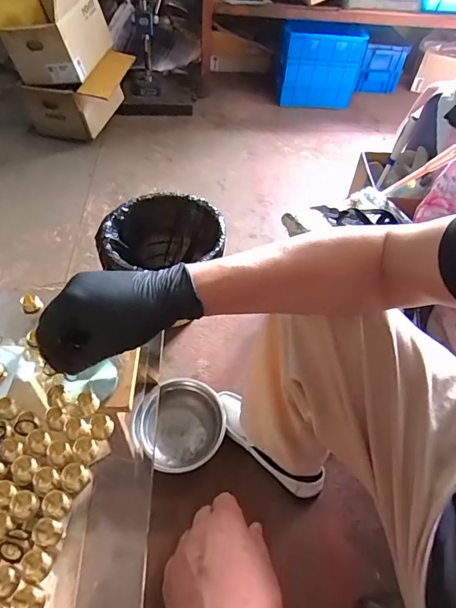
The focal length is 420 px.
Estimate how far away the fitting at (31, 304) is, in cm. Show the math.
Edge pixels: (20, 304), (43, 304)
Actual span ≈ 2.6 cm
Apparent span = 43 − 20 = 23 px
Distance = focal length × actual span ÷ apparent span = 420 × 2.6 ÷ 23 = 47.5 cm
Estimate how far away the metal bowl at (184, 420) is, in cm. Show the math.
Edge pixels: (178, 378), (178, 474)
Actual span ≈ 19.7 cm
Apparent span = 474 − 378 = 96 px
Distance = focal length × actual span ÷ apparent span = 420 × 19.7 ÷ 96 = 86.2 cm
